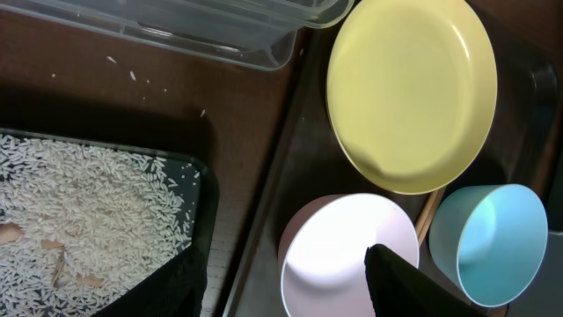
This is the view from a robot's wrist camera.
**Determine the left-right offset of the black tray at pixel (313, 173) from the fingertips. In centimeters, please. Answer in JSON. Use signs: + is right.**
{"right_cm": 2.7}

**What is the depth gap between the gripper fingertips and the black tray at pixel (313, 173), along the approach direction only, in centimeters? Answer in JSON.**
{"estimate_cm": 14.8}

